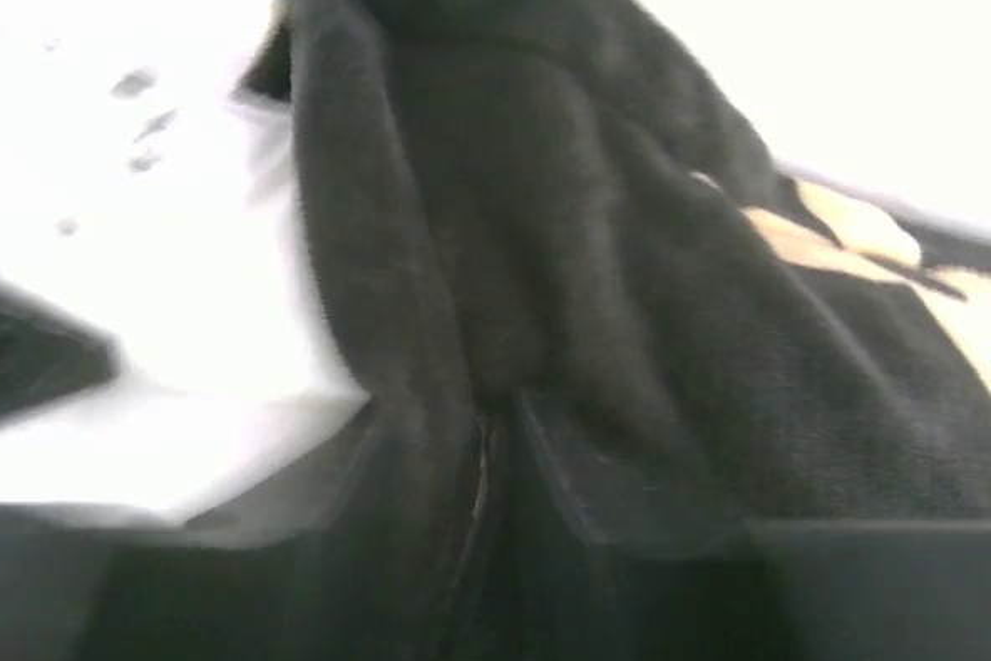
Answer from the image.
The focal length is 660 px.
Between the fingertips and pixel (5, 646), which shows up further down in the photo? Pixel (5, 646)
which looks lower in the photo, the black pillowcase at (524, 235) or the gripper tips The gripper tips
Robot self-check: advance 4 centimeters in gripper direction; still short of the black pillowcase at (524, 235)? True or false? False
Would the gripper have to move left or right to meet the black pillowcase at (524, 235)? Right
